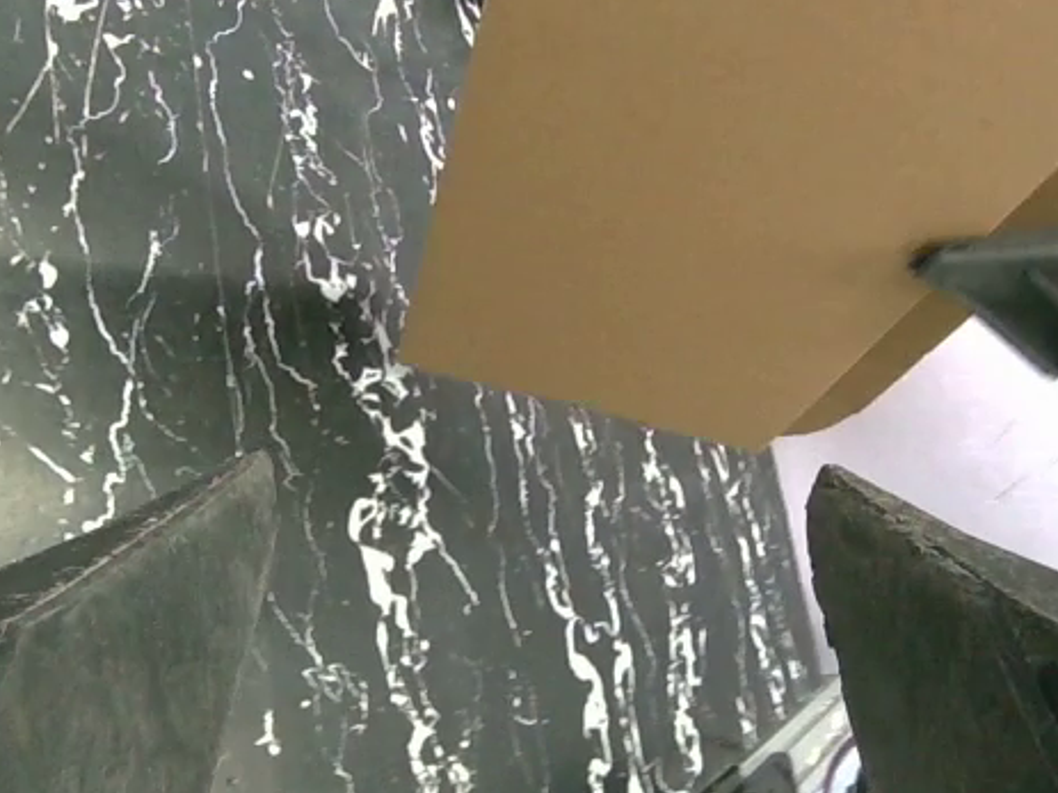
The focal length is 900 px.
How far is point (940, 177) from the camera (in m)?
0.280
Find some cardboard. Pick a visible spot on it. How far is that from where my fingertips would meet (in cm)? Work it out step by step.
Where the fingertips would meet: pixel (536, 483), depth: about 14.9 cm
Cardboard: pixel (789, 49), depth: about 24.9 cm
Forward = object depth - fingertip depth = 24.9 - 14.9 = 10.0 cm
Right of the fingertips: about 6.9 cm
Down from the fingertips: about -10.8 cm
Total distance = sqrt(forward^2 + right^2 + down^2) = sqrt(10.0^2 + 6.9^2 + (-10.8)^2) = 16.3 cm
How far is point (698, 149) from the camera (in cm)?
28.1
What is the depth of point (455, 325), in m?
0.367
